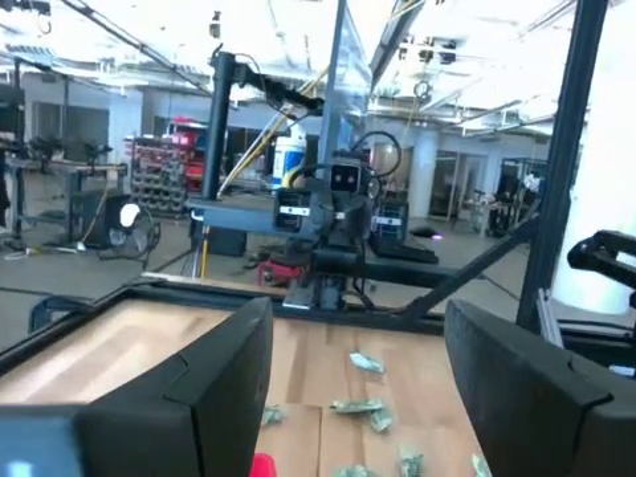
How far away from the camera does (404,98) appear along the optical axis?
388.2 cm

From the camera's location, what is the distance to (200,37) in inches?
148.79

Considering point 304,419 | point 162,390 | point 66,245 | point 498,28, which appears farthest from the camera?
point 498,28

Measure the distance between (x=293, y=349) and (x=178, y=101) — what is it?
3.844 metres

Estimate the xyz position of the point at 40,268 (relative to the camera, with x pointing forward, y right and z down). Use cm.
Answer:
(281.3, -182.7, 19.6)

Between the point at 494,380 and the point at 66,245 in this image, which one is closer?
the point at 494,380

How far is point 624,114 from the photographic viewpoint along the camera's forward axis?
274.6 cm

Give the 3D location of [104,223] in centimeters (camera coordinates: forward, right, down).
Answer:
(347.0, -173.1, -12.3)

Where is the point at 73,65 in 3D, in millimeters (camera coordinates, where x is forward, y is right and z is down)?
(3914, -2233, -1578)

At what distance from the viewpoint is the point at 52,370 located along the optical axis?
0.407 meters

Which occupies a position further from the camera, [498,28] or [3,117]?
[498,28]

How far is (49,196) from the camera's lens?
3.875 metres

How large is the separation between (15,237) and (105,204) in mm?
697

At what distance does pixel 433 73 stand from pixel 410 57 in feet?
0.830

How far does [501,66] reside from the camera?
371.7 centimetres

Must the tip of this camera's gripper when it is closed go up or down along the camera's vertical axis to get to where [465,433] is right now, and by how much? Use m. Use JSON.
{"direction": "down", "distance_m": 0.156}

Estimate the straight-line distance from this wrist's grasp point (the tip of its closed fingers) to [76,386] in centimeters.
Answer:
37.8

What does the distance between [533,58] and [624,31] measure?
103.4 cm

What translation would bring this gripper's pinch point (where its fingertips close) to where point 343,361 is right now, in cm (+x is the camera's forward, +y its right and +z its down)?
(37.4, 1.8, 11.8)

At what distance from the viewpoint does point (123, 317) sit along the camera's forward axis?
0.526m

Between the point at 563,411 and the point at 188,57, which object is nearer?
the point at 563,411

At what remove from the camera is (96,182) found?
148.24 inches

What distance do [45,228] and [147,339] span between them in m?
3.869

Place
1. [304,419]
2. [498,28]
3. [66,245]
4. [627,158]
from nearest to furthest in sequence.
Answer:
[304,419], [627,158], [66,245], [498,28]

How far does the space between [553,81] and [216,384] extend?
14.517 feet

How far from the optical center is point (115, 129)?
391.0 centimetres

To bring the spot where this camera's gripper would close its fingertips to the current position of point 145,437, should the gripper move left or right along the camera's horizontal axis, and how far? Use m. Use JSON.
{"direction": "left", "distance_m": 0.029}
